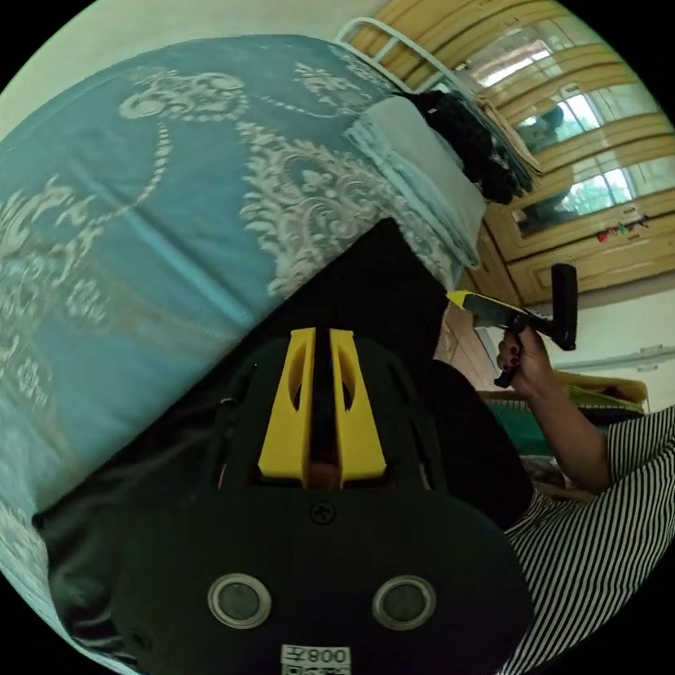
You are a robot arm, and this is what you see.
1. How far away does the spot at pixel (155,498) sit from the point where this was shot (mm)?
137 millimeters
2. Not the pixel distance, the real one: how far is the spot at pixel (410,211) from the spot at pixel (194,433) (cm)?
49.8 centimeters
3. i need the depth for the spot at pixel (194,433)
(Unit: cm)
16.8 centimeters
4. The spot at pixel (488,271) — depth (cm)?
125.6 centimeters
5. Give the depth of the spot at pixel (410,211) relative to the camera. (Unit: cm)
40.9 centimeters
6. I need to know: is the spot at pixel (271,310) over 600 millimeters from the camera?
No
